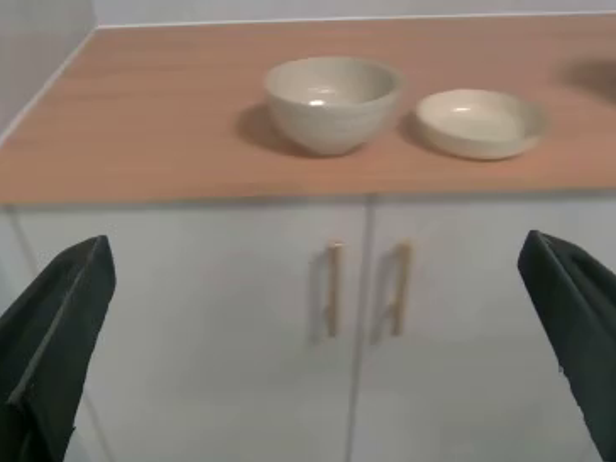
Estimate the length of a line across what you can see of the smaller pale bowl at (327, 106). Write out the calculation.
Actual span ~ 13.1 cm
Edge pixels: (268, 106), (395, 106)
Apparent span = 395 - 268 = 127 px
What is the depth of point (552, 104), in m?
0.709
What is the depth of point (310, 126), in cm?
55.2
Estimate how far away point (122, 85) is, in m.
0.752
